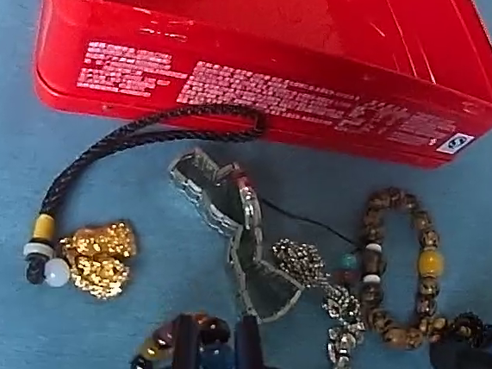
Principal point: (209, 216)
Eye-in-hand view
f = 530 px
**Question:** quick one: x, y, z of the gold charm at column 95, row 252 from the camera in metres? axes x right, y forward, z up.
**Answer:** [-0.046, 0.199, -0.018]

